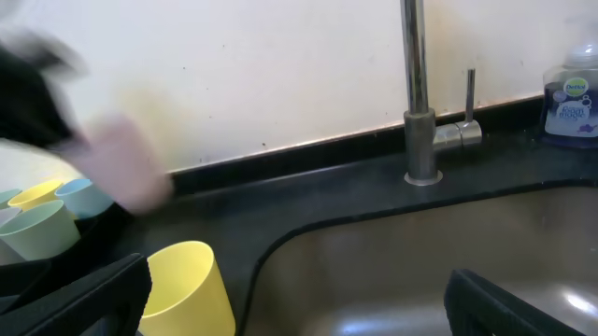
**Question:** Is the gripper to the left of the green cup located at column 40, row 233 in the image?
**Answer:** No

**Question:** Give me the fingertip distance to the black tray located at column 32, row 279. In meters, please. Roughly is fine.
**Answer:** I'd put it at 0.45 meters.

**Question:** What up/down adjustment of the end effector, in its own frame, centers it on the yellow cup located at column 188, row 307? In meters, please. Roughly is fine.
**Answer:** It's 0.11 meters down in the gripper's frame.

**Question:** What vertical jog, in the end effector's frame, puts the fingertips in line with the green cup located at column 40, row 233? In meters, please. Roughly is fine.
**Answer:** You'd move 0.18 meters down.

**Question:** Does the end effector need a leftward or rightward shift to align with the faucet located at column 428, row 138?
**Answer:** Confirmed: right.

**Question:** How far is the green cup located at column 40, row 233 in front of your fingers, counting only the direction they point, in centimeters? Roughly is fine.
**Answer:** Around 22 centimeters forward.

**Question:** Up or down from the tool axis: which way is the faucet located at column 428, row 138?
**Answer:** Move down.

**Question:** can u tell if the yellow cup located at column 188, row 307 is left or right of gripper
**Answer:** Going by the photo, left.

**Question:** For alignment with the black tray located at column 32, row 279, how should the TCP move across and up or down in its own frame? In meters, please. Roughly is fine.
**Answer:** Move 0.34 meters left and 0.22 meters down.

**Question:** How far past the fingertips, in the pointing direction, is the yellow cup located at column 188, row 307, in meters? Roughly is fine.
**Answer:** Close to 0.07 meters.

